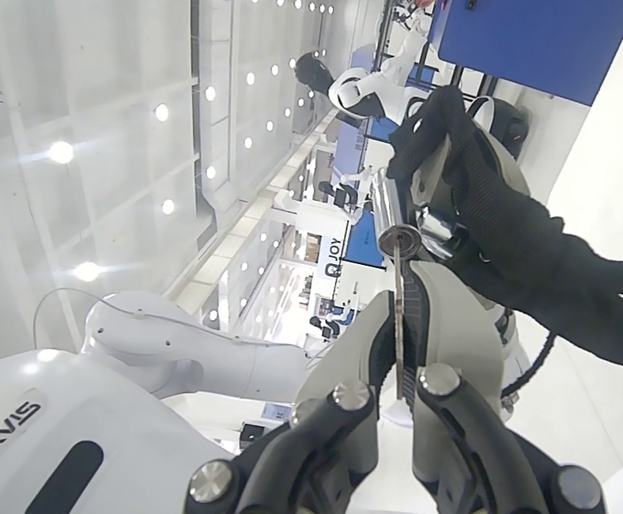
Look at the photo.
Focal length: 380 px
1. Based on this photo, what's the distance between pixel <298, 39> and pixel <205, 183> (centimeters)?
291.3 centimeters.
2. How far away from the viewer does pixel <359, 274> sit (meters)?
4.708 meters.
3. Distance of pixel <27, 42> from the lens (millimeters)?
3368 millimeters.
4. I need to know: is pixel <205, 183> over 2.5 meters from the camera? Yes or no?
Yes.
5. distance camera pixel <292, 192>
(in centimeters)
630.1 centimeters.
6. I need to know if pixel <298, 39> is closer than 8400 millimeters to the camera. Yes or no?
Yes.
